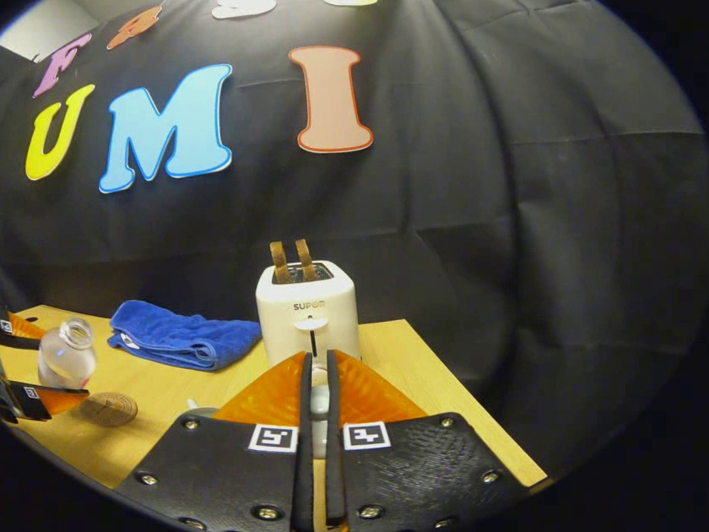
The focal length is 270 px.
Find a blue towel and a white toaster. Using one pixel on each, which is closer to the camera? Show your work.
Blue towel: pixel (192, 343), depth ≈ 37.5 cm
White toaster: pixel (309, 323), depth ≈ 28.5 cm
Comparison: 28.5 < 37.5
Answer: white toaster
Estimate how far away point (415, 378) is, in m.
0.298
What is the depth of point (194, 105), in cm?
48.9
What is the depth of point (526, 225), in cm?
36.8
